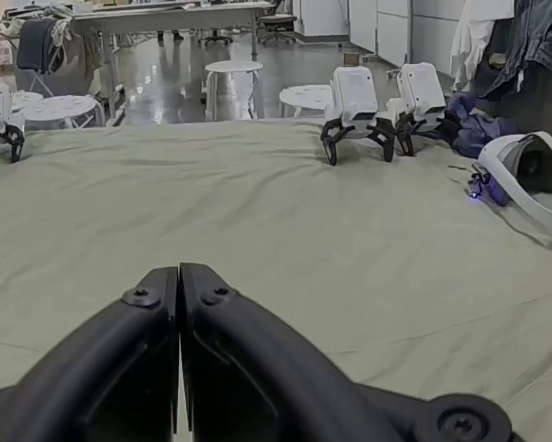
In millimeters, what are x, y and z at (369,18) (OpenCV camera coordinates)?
(1238, -2346, 4295)

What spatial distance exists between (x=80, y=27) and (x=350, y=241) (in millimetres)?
2162

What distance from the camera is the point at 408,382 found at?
1.218ft

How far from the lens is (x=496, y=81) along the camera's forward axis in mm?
843

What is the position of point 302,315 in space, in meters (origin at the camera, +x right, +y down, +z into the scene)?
(0.032, 0.109, 0.453)

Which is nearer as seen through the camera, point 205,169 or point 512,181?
point 512,181

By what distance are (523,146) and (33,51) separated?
2349 millimetres

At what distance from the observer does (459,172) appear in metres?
0.74

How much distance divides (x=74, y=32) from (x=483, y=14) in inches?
84.56

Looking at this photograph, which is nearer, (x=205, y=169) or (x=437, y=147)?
(x=205, y=169)

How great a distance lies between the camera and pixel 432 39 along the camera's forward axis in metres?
3.35

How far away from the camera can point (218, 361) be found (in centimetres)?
8.4

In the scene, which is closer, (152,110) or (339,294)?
(339,294)

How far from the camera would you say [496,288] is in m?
0.47

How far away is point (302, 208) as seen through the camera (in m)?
0.66

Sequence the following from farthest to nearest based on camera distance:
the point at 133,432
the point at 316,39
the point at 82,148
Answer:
the point at 316,39
the point at 82,148
the point at 133,432

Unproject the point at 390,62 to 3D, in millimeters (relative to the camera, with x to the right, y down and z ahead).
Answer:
(1305, -1621, 3976)

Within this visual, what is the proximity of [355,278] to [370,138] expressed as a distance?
44.6cm

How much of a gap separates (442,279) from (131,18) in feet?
7.09

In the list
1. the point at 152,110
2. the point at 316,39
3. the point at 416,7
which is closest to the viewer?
the point at 152,110

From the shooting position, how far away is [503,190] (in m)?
0.61

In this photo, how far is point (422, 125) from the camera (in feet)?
2.80

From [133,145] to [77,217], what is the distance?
1.070ft
